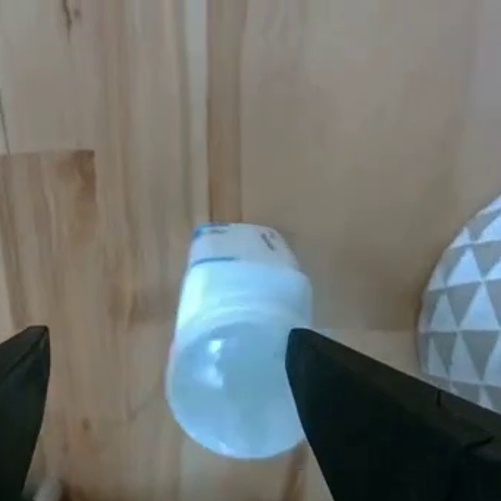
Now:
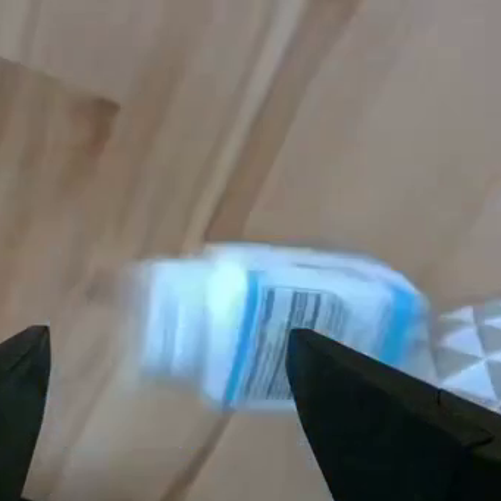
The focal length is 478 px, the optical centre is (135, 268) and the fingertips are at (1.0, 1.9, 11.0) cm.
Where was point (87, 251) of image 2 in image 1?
[119, 282]
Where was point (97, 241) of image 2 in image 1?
[122, 270]
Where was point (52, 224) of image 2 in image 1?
[80, 268]
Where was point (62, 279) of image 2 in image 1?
[108, 314]
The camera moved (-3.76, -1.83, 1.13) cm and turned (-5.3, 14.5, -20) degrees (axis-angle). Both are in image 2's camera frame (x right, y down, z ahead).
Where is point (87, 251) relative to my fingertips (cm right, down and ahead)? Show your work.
In image 1: (119, 282)
Lens distortion: small
With the camera's turn undone = (119, 282) rotated by (5.3, -14.5, 20) degrees = (0, 210)
Disparity in x = 0 − 87 = -87 px
Pixels from centre = 0 − 135 = -135 px
Depth = (focal length × move right − pixels from centre × move ahead) ÷ disparity = (478 × (-3.76) − (-135) × 1.13) ÷ (-87) = (-1797.28 − (-152.55)) ÷ (-87) = -1644.73 ÷ (-87) = 18.9 cm
Right of the camera = (x − centre x) × depth ÷ focal length = (87 − 135) × 18.9 ÷ 478 = -1.9 cm
Down from the camera = (y − centre y) × depth ÷ focal length = (251 − 268) × 18.9 ÷ 478 = -0.7 cm
From the fingertips = (right, down, depth) − fingertips = (-1.9, -0.7, 18.9) − (1.0, 1.9, 11.0) = (-2.9, -2.6, 7.9) cm
If I closed now, would that point be between the fingertips? no
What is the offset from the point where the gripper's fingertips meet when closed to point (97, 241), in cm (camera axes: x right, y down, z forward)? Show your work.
In image 1: (122, 270)
Lens distortion: small
With the camera's turn undone = (122, 270) rotated by (5.3, -14.5, 20) degrees = (8, 199)
Disparity in x = 8 − 97 = -89 px
Pixels from centre = 8 − 135 = -127 px
Depth = (focal length × move right − pixels from centre × move ahead) ÷ disparity = (478 × (-3.76) − (-127) × 1.13) ÷ (-89) = (-1797.28 − (-143.51)) ÷ (-89) = -1653.77 ÷ (-89) = 18.6 cm
Right of the camera = (x − centre x) × depth ÷ focal length = (97 − 135) × 18.6 ÷ 478 = -1.5 cm
Down from the camera = (y − centre y) × depth ÷ focal length = (241 − 268) × 18.6 ÷ 478 = -1.1 cm
From the fingertips = (right, down, depth) − fingertips = (-1.5, -1.1, 18.6) − (1.0, 1.9, 11.0) = (-2.5, -3.0, 7.6) cm
If I closed now, would that point be between the fingertips? no
